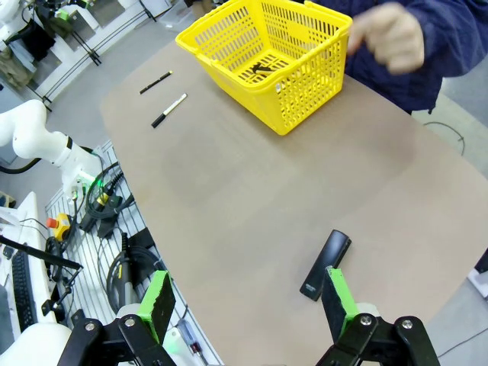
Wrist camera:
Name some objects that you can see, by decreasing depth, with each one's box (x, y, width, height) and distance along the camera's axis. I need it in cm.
1. black keyboard: [11, 252, 26, 80]; 72.4 cm
2. yellow plastic basket: [176, 0, 176, 135]; 69.4 cm
3. screwdriver: [177, 319, 31, 45]; 59.4 cm

